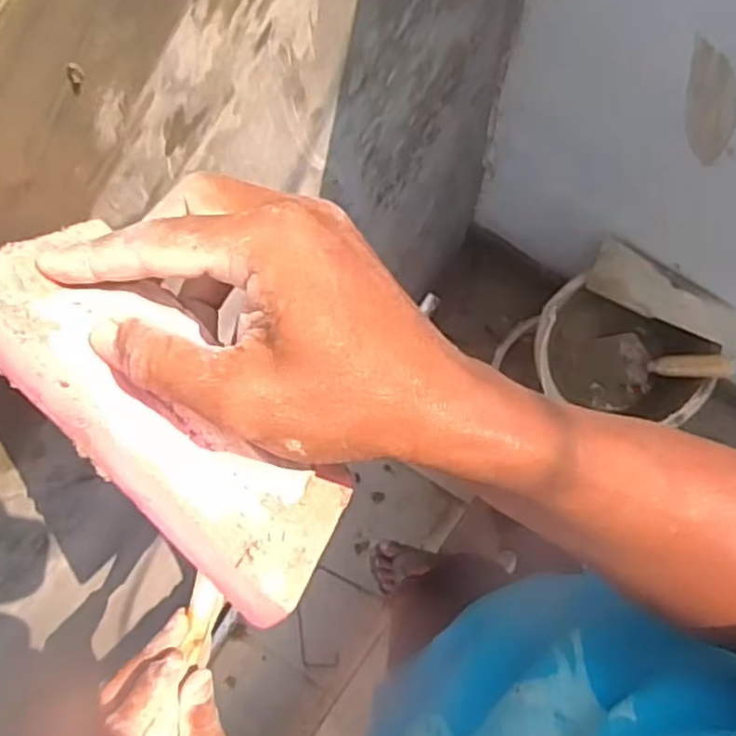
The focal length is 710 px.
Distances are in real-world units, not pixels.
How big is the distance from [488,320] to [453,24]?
1254 millimetres

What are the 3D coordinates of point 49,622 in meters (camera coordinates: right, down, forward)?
(-0.244, 0.195, 0.529)

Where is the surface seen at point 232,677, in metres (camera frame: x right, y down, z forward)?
(-0.334, 0.762, 1.712)

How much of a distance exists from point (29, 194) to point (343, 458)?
0.473ft

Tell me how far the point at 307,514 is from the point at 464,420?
0.248 feet

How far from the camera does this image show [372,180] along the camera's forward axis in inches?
26.00

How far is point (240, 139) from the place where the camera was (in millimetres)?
374

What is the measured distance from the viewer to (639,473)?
264mm

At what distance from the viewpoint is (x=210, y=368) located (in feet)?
0.708

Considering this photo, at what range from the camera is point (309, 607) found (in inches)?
67.26

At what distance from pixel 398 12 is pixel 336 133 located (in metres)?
0.084

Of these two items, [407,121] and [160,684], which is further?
[407,121]

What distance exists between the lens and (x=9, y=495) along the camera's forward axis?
0.363 metres

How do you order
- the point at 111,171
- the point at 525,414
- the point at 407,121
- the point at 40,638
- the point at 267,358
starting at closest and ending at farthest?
1. the point at 267,358
2. the point at 525,414
3. the point at 111,171
4. the point at 40,638
5. the point at 407,121

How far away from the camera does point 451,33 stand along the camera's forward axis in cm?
61.8

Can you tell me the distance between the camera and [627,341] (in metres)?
1.244

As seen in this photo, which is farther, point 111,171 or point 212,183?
point 111,171

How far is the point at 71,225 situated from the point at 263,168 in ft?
0.553

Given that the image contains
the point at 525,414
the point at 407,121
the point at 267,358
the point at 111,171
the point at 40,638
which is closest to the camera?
the point at 267,358

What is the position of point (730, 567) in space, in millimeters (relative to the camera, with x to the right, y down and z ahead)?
(140, 77, 279)

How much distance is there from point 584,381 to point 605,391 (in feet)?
0.132

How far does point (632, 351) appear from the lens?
1.238 m

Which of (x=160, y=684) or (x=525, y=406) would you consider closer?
(x=525, y=406)
